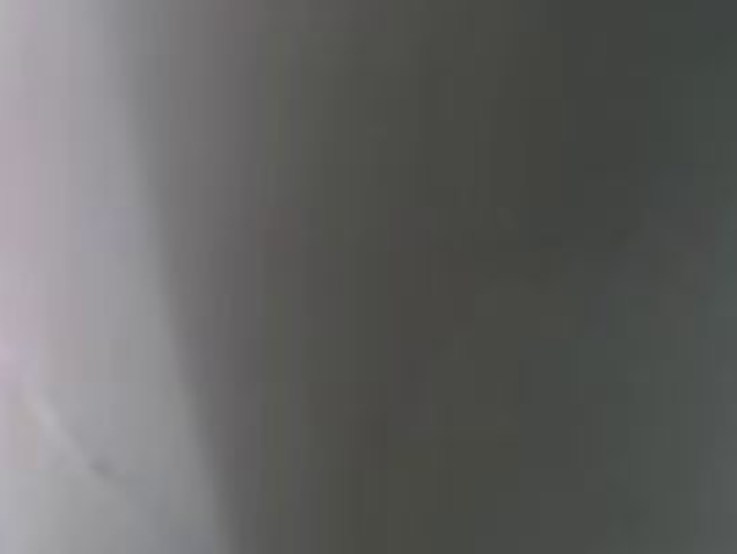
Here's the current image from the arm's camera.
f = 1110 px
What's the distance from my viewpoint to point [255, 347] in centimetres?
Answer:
That's 5 centimeters.
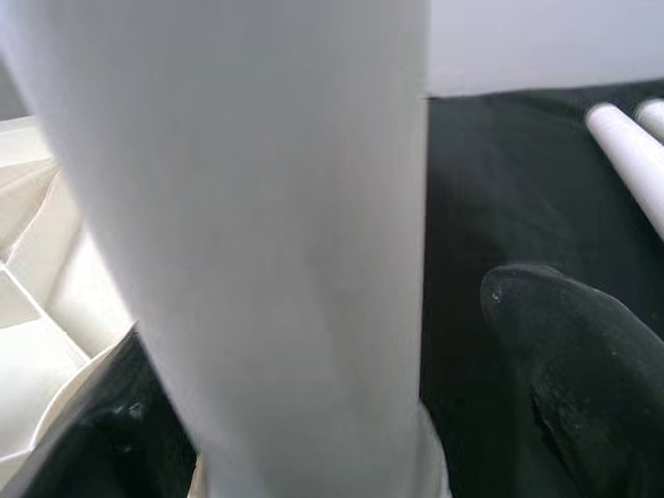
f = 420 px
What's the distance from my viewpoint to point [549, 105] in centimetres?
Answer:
That's 46 centimeters.
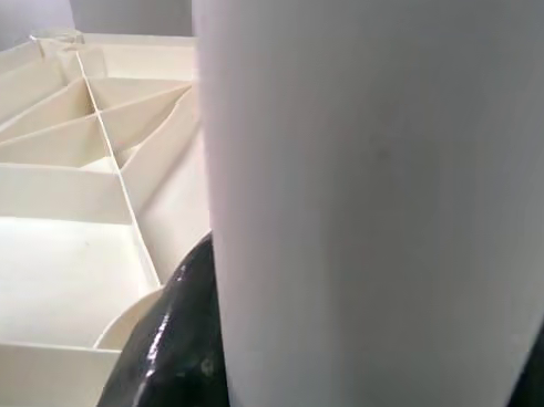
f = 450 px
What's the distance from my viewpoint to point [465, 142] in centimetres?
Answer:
That's 5 centimeters.
